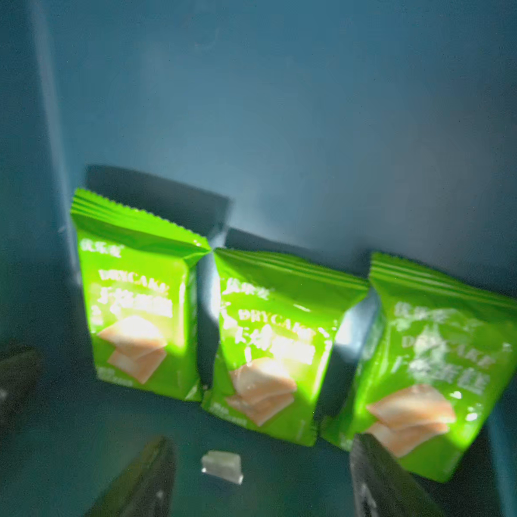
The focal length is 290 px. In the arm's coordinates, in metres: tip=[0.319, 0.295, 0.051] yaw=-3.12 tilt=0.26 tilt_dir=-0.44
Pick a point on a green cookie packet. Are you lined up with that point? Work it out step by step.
Green cookie packet: at (286, 298)
Spot straight below the gripper: (287, 406)
Gap right in the picture: about -0.002 m
Gap up in the picture: about 0.039 m
Picture right, in the arm's axes = (cos(yaw), sin(yaw)) = (cos(-3.12), sin(-3.12)) = (-1.000, -0.022)
Picture up, in the arm's axes = (-sin(yaw), cos(yaw)) = (0.022, -1.000)
Move = gap right * picture right + gap up * picture up = -0.002 * (-1.000, -0.022) + 0.039 * (0.022, -1.000) = (0.003, -0.039) m
Goal = tip + move = (0.319, 0.295) + (0.003, -0.039) = (0.322, 0.256) m
Distance to move = sqrt(0.003^2 + (-0.039)^2) = 0.039 m
Lined up (within 0.02 m)? 0.039 >= 0.02, so no
